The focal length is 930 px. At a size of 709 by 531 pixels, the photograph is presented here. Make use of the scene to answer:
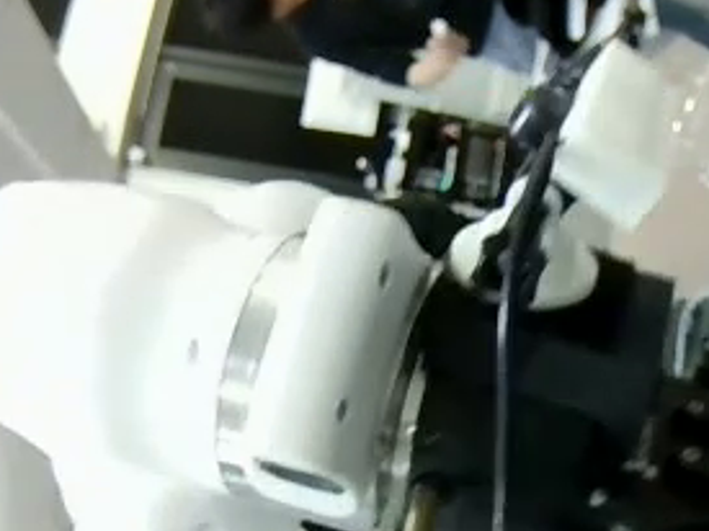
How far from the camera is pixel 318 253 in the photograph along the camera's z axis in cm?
21.4

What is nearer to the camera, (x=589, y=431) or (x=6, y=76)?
(x=589, y=431)

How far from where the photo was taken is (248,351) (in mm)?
243

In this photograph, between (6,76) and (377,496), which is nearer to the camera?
(377,496)

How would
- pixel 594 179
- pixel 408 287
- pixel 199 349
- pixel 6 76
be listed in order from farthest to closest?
pixel 6 76
pixel 199 349
pixel 408 287
pixel 594 179

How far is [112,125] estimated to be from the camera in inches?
248.26

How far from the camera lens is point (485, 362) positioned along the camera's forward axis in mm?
233

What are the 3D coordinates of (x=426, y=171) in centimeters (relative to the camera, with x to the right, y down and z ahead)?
(39.5, -53.3, 532.1)

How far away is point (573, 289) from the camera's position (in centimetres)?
23.9

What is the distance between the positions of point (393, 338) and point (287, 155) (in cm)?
627.5

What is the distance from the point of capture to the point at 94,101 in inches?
244.45

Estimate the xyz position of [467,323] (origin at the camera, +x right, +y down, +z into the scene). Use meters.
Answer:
(0.028, 0.014, 0.236)

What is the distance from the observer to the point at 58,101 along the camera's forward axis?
492.9cm

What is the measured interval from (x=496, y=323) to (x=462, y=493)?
0.153ft

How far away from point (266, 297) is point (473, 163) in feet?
16.637

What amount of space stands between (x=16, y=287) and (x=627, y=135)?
7.42 inches

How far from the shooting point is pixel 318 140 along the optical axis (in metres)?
6.441

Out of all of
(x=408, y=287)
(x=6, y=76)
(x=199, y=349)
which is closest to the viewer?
(x=408, y=287)

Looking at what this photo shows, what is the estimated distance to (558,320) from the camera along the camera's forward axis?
23.8cm

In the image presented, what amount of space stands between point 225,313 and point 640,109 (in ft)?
0.389

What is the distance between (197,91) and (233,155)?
550 millimetres

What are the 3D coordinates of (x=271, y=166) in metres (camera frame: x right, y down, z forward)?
(-0.571, -0.678, 6.423)
